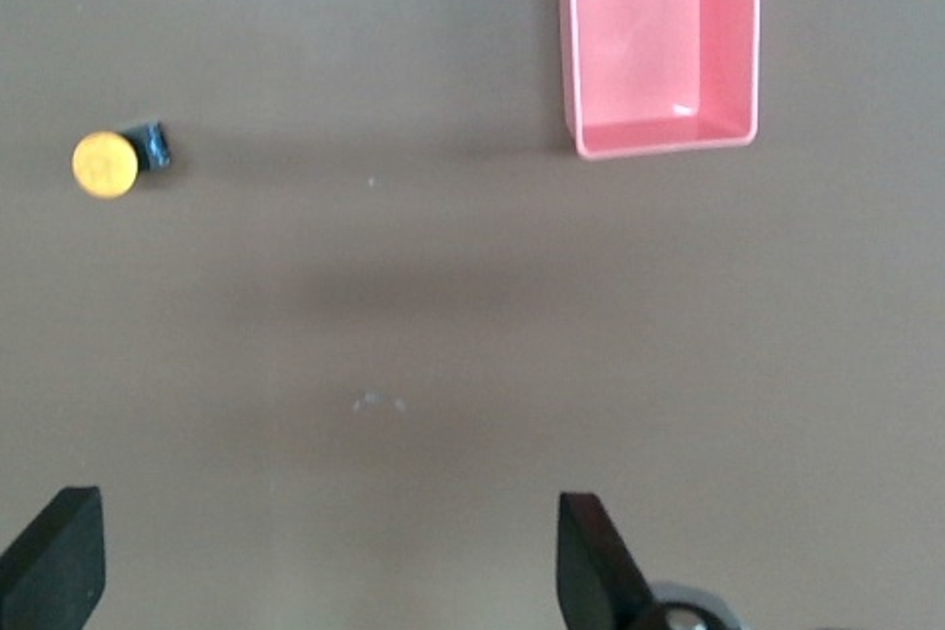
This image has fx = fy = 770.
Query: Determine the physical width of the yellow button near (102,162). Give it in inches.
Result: My estimate is 1.5 inches.
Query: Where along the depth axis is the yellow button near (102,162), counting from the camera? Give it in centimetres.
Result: The yellow button near (102,162) sits about 46.7 centimetres away.
